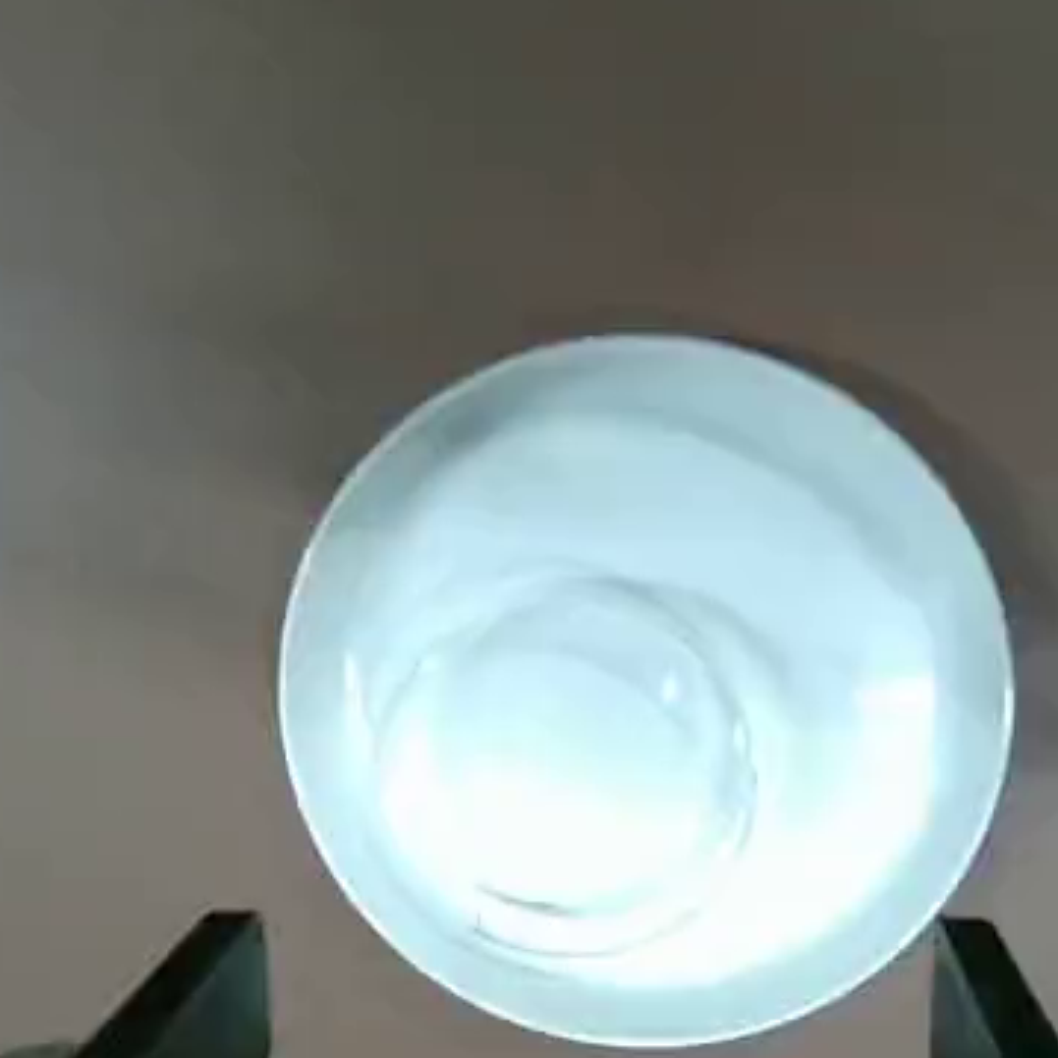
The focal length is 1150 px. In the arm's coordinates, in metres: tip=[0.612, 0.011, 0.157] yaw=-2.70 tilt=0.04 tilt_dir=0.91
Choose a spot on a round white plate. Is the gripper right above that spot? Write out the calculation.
Round white plate: pixel (646, 682)
Where the gripper would land: (667, 669)
Offset right in the image: about -0.006 m
Offset up in the image: about -0.004 m
Image right, in the arm's axes = (cos(yaw), sin(yaw)) = (cos(-2.70), sin(-2.70)) = (-0.904, -0.427)
Image up, in the arm's axes = (-sin(yaw), cos(yaw)) = (0.427, -0.904)
Move = offset right * image right + offset up * image up = -0.006 * (-0.904, -0.427) + (-0.004) * (0.427, -0.904) = (0.004, 0.006) m
Goal = tip + move = (0.612, 0.011) + (0.004, 0.006) = (0.616, 0.017) m
Length of the move = sqrt(0.004^2 + 0.006^2) = 0.007 m
Lined up (within 0.02 m)? 0.007 < 0.02, so yes
